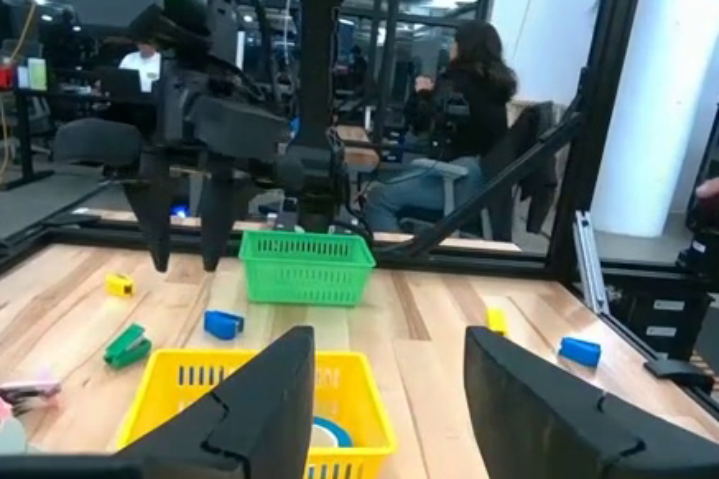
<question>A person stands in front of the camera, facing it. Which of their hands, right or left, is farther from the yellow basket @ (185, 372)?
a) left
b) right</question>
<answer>a)</answer>
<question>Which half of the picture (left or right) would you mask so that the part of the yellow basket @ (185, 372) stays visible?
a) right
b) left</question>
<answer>a)</answer>
